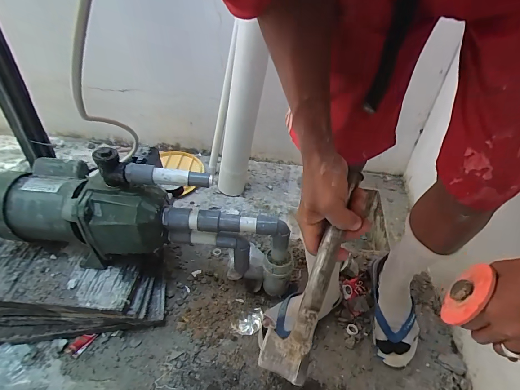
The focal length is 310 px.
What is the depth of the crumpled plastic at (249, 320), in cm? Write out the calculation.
Endpoints: (231, 325), (261, 325)
Actual size: about 7.5 cm
Apparent size = 261 - 231 = 30 px
Depth = focal length * actual size / apparent size = 310 * 7.5 / 30 = 77.5 cm
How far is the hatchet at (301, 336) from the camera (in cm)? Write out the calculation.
Endpoints: (351, 167), (290, 383)
Actual size: about 26.3 cm
Apparent size = sqrt((351 - 290)^2 + (383 - 167)^2) = 224 px
Depth = focal length * actual size / apparent size = 310 * 26.3 / 224 = 36.4 cm
